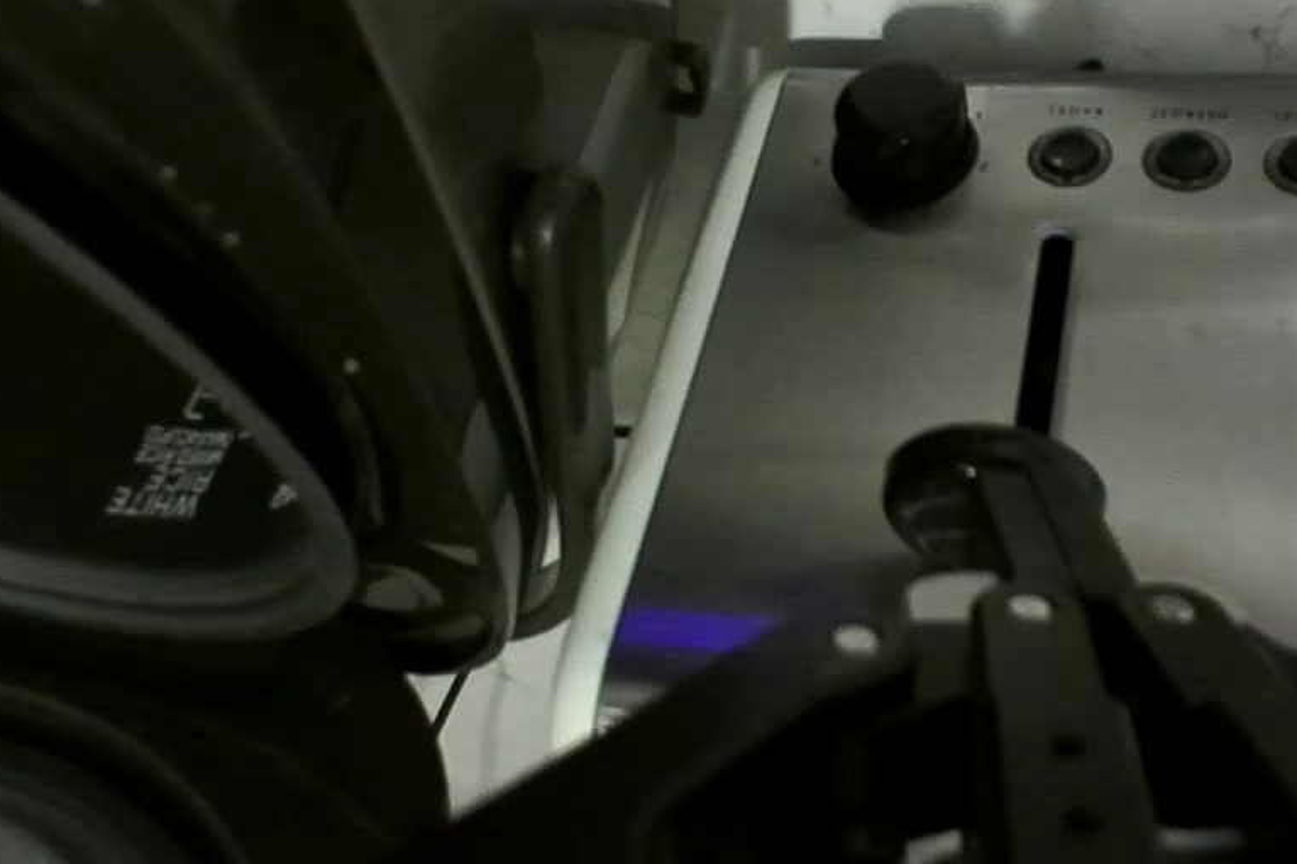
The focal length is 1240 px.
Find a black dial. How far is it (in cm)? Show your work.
Position in the image: (905, 138)
Edges: (905, 61), (905, 212)
Apparent size = 212 - 61 = 151 px
Real size ≈ 3.1 cm
Distance from the camera = focal length × real size / apparent size = 1240 × 3.1 / 151 = 25.5 cm
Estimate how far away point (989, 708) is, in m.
0.103
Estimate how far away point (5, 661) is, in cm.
26.6
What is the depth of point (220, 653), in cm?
26.8
